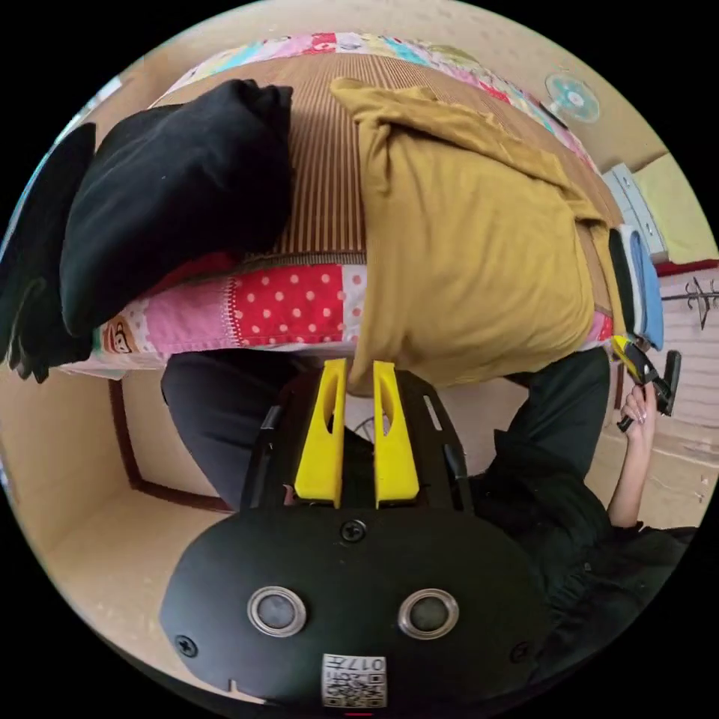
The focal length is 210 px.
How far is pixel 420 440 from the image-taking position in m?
0.078

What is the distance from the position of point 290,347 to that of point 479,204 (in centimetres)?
27.8

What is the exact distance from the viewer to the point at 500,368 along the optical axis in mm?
268

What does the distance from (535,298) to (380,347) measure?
21.2 centimetres

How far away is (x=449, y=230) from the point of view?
0.180 metres

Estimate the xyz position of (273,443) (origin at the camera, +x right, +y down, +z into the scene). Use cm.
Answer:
(-3.4, 3.0, 7.5)

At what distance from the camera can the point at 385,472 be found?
6.7 cm

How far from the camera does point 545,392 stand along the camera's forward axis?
345 mm

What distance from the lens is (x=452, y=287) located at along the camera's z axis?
188mm

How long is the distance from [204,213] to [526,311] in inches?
12.58

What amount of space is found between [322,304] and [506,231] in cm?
24.3

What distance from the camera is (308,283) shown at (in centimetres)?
17.1

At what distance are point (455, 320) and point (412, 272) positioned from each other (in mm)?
70

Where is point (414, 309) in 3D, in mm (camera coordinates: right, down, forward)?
(50, -53, 189)

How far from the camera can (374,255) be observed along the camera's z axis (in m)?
0.164

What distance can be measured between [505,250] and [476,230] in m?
0.044

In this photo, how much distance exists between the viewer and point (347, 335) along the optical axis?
0.667 feet

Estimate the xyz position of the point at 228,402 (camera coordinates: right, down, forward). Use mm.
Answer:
(-125, 34, 176)
